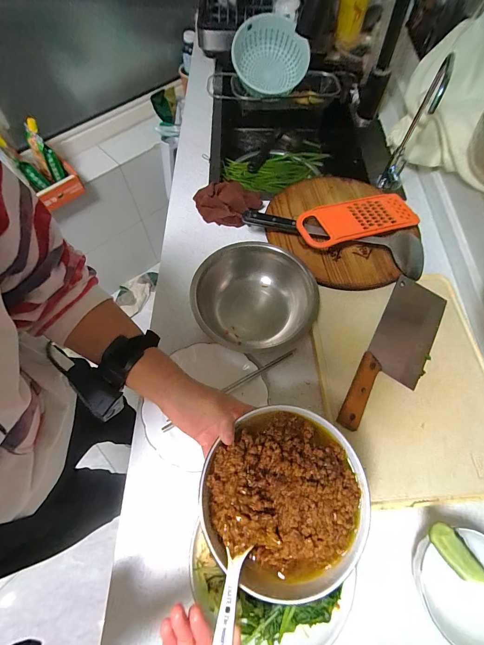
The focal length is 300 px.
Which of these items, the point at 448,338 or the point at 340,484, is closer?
the point at 340,484

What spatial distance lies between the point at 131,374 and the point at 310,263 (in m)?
0.381

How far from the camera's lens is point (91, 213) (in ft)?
4.235

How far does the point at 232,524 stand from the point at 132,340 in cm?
21.9

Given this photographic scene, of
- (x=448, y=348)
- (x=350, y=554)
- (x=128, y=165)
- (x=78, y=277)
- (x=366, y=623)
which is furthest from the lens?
(x=128, y=165)

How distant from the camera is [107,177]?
3.758ft

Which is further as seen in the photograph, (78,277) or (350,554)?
(78,277)

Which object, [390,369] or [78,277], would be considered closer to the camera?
[78,277]

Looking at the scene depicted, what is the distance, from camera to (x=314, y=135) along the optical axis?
1.063 m

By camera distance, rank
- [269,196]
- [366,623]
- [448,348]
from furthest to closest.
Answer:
[269,196]
[448,348]
[366,623]

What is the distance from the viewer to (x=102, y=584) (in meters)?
1.007

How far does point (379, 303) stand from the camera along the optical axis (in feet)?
1.774

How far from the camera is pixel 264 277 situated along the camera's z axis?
56.4 cm

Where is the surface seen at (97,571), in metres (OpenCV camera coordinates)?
(-0.498, 0.862, 1.028)

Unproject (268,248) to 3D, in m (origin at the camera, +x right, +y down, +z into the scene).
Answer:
(0.048, -0.135, 0.539)

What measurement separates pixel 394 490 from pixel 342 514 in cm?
17.5

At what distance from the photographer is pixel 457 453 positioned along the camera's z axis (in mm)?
434

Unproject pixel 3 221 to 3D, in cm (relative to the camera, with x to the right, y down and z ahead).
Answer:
(-19.1, -8.1, 23.8)

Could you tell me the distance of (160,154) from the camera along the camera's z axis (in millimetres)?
974

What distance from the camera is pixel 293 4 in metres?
0.992

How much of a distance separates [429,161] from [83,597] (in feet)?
5.318

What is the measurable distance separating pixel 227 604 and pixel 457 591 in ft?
1.073

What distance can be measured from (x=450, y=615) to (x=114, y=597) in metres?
0.406
